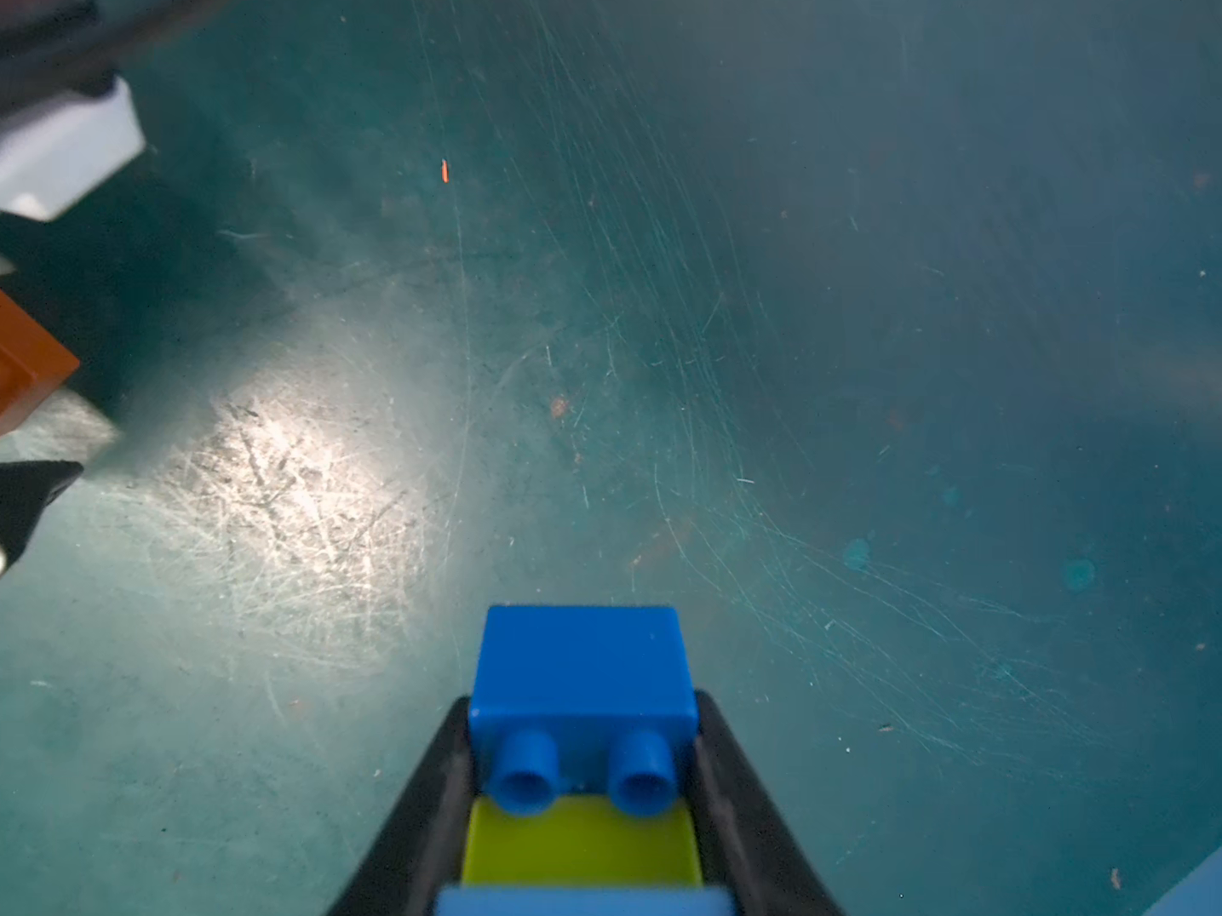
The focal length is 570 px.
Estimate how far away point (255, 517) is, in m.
0.195
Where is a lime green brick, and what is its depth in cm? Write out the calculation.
Pixel: (578, 845)
Edge pixels: (466, 839), (694, 842)
Size in pixels = √((694 - 466)² + (842 - 839)²) = 228 px
Physical size ≈ 3.2 cm
Depth = focal length · physical size / size in pixels = 570 · 3.2 / 228 = 8.0 cm
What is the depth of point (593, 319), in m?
0.198
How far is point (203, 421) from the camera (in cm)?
18.4
